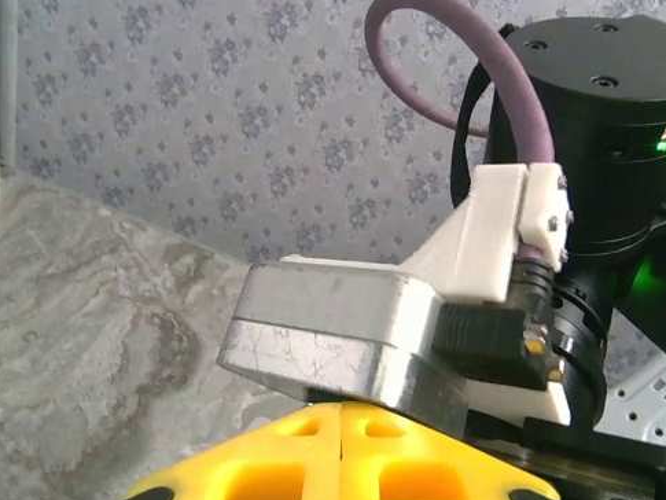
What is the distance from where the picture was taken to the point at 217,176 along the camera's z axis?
73.7cm

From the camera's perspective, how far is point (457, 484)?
69 millimetres

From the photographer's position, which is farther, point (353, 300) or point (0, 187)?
point (0, 187)

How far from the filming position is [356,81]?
0.637 m

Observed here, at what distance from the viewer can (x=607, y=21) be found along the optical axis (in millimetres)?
168

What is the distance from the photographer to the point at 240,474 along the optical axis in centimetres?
7.2

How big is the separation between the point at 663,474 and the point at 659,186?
7.8cm

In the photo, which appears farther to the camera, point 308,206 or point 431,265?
point 308,206

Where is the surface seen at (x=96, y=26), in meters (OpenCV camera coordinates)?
(-0.299, -0.283, 0.668)

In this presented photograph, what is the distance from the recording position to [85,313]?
554mm

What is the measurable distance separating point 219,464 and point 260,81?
0.640 m

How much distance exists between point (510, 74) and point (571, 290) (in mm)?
82

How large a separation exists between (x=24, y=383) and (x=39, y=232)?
226mm

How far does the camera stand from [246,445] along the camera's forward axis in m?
0.076

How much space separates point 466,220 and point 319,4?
0.567 metres

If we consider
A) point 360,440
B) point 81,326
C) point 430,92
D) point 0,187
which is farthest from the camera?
point 0,187

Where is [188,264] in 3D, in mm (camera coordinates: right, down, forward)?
(-179, 18, 672)

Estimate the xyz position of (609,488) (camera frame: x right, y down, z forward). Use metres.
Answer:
(0.063, 0.054, 0.123)

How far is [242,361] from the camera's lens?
4.08 inches

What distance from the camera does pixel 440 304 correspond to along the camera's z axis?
9.9cm

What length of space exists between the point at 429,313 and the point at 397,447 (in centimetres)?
2.8

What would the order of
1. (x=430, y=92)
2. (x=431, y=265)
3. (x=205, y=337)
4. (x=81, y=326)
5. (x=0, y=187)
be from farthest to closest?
(x=0, y=187) → (x=430, y=92) → (x=205, y=337) → (x=81, y=326) → (x=431, y=265)

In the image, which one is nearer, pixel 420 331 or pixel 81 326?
pixel 420 331
